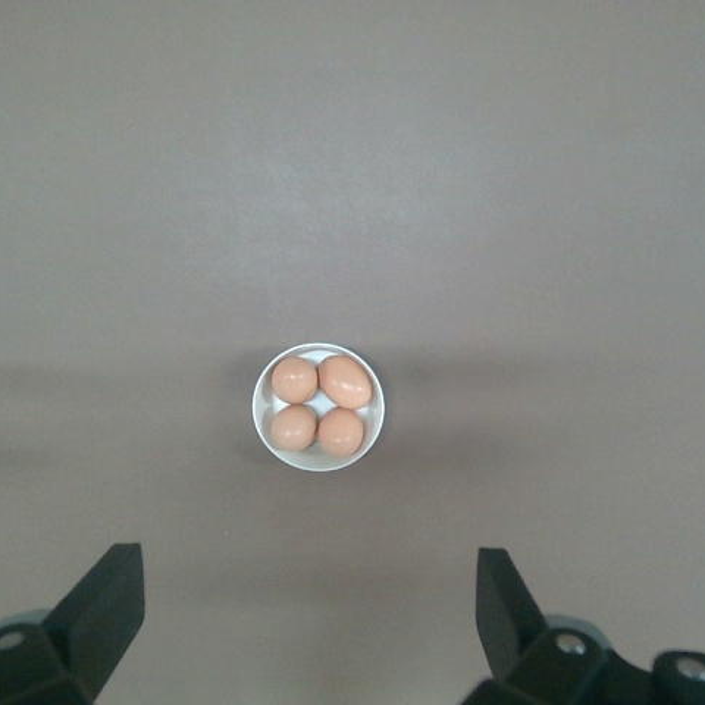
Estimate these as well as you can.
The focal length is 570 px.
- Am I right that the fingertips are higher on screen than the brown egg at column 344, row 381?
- No.
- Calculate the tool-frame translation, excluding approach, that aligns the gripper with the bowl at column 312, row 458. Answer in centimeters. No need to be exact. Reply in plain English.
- To center the bowl at column 312, row 458 on the tool axis, the gripper moves 2 centimeters to the left and 8 centimeters down.
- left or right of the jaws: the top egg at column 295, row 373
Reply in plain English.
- From the hand's current position, the top egg at column 295, row 373 is to the left.
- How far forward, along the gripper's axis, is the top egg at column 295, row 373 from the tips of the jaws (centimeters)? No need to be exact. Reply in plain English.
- The along-axis distance from the fingertips to the top egg at column 295, row 373 works out to 35 centimeters.
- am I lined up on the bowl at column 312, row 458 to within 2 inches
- no
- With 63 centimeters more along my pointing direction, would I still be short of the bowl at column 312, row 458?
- no
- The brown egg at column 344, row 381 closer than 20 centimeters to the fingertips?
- no
